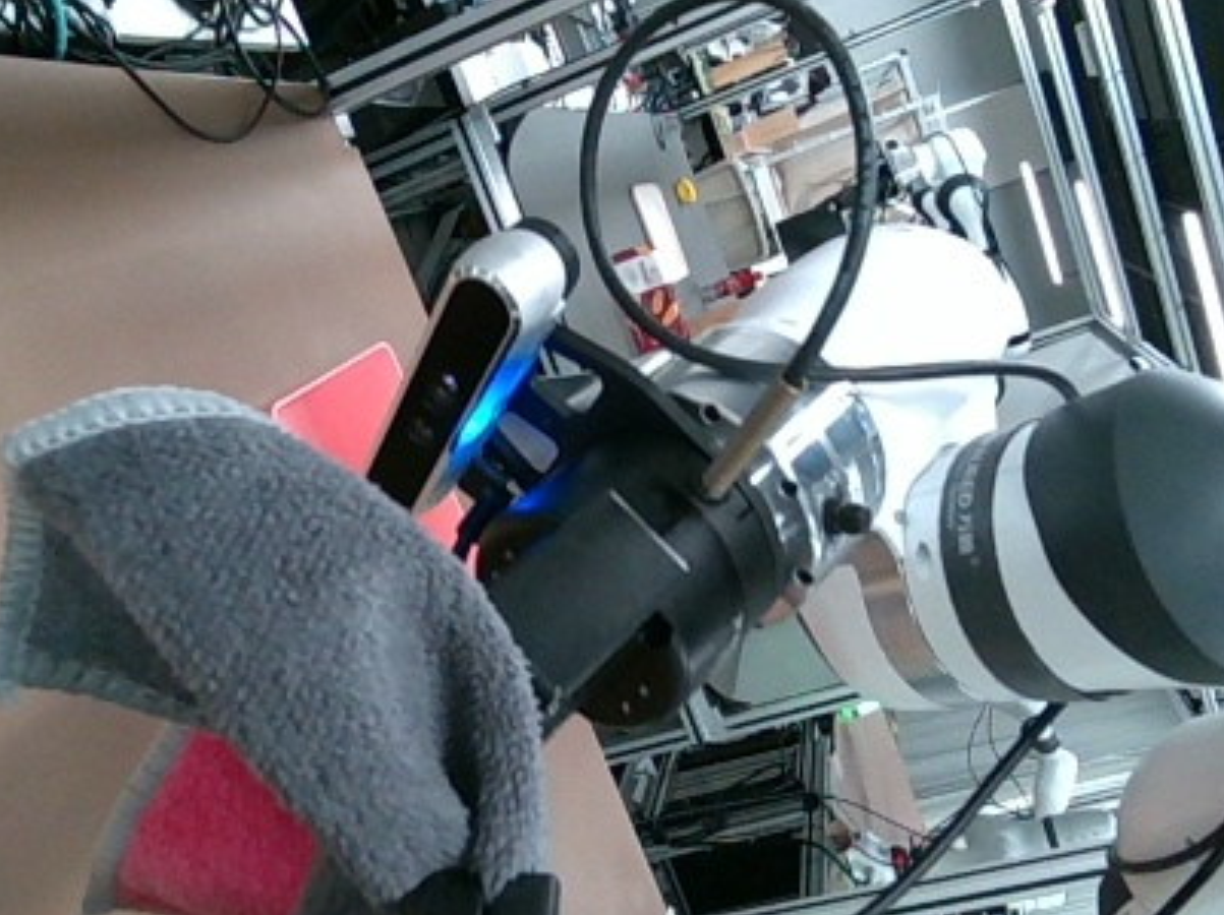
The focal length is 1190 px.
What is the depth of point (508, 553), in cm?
29.9
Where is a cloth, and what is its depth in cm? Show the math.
Position in the image: (206, 574)
Endpoints: (29, 427), (458, 865)
Apparent size = sqrt((458 - 29)^2 + (865 - 427)^2) = 613 px
Physical size: about 8.0 cm
Depth = focal length * physical size / apparent size = 1190 * 8.0 / 613 = 15.5 cm
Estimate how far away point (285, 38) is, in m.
1.363
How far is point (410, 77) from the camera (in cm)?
142.6
